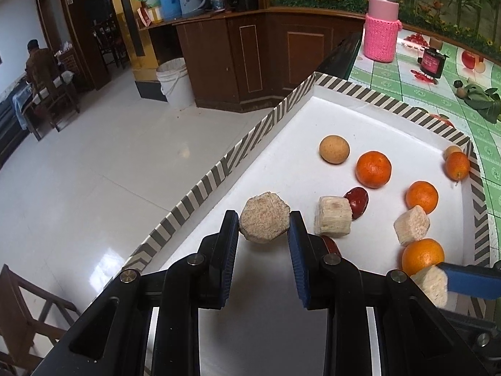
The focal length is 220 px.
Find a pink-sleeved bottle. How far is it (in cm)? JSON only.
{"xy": [382, 26], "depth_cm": 34.8}
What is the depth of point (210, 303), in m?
0.067
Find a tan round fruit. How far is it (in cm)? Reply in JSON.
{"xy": [334, 149], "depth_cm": 18.8}
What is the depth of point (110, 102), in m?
2.119
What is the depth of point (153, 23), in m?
1.327
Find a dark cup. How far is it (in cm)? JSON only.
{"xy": [432, 60], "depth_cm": 34.8}
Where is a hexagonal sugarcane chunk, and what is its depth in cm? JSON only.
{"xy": [263, 223], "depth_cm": 11.1}
